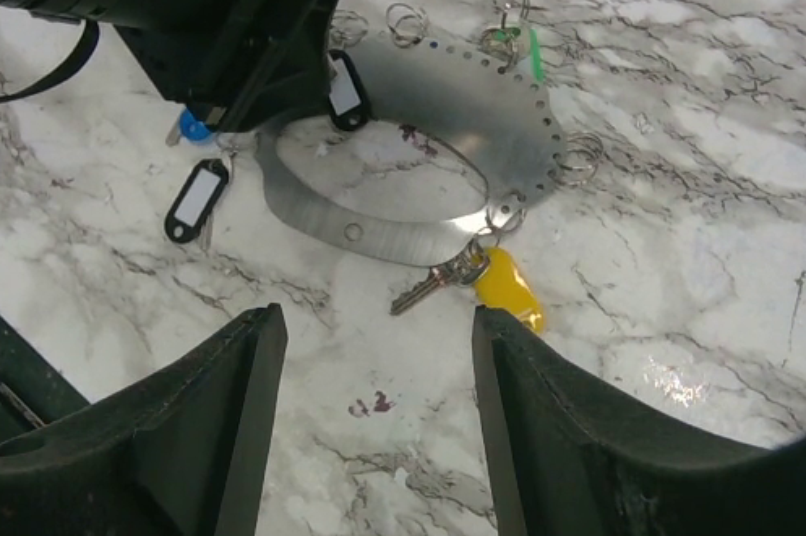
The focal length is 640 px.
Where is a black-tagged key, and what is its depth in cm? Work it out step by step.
Position in the image: (205, 187)
Edges: (174, 240), (221, 159)
Size in pixels = sqrt((221 - 174)^2 + (240 - 159)^2) = 94 px
Physical size: about 5.0 cm
Distance = focal length * physical size / size in pixels = 640 * 5.0 / 94 = 34.0 cm
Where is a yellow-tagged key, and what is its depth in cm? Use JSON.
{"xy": [503, 289], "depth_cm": 29.7}
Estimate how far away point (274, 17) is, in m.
0.230
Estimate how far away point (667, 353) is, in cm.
28.0
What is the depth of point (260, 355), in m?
0.128
